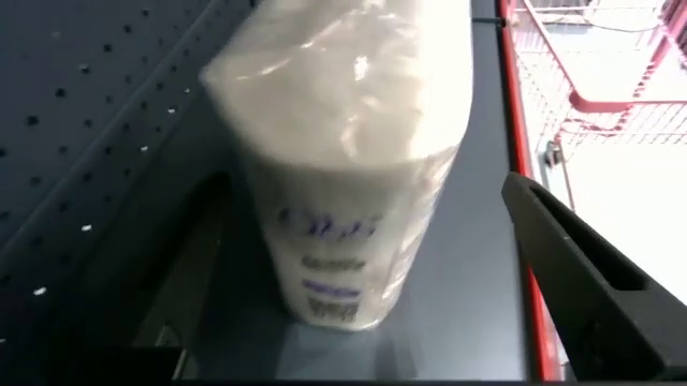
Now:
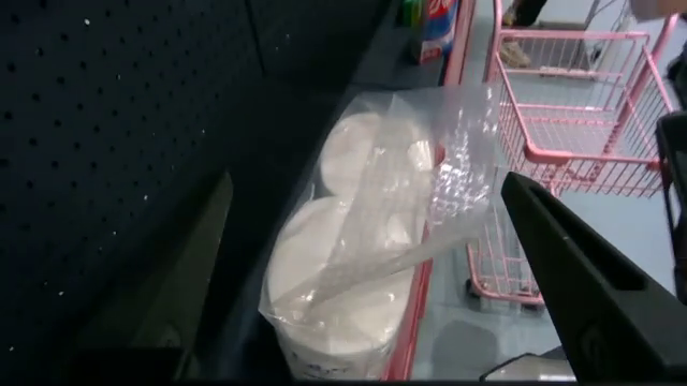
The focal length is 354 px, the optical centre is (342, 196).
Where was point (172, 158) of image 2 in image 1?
[143, 133]
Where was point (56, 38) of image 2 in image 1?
out of view
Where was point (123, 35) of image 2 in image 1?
out of view
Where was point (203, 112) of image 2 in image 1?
[181, 64]
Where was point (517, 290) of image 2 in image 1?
hidden
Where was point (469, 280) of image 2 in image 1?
hidden
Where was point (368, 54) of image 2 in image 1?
out of view
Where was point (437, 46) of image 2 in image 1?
out of view
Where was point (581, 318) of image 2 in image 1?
on the gripper
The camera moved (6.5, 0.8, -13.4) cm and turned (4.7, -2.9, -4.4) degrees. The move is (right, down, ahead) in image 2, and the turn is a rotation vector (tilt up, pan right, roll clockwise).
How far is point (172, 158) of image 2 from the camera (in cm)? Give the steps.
Same point in image 1: (143, 133)
Lens distortion: small
With the camera's turn undone = (143, 133) rotated by (-4.7, 2.9, 4.4) degrees = (172, 150)
Parallax in y = 150 - 158 = -8 px, too small to triangulate
Estimated depth ≈ 44.2 cm
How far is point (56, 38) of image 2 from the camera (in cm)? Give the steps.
Same point in image 1: out of view, so can't triangulate
Estimated depth ≈ 29.7 cm
